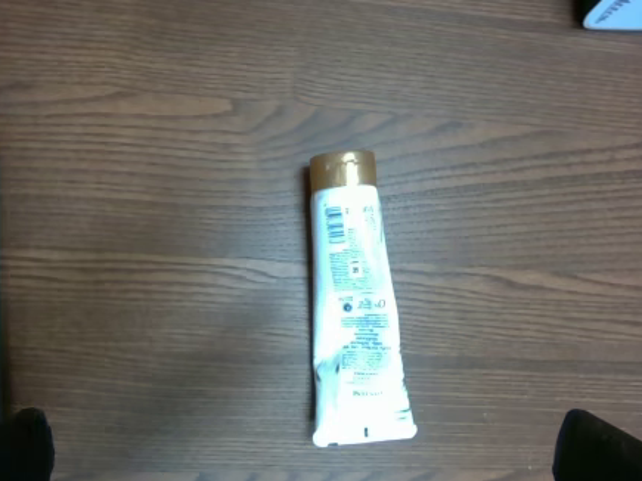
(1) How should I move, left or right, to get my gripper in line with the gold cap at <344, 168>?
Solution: right
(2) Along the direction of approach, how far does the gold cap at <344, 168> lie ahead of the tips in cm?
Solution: 25.6 centimeters
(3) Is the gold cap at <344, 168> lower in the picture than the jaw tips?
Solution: no
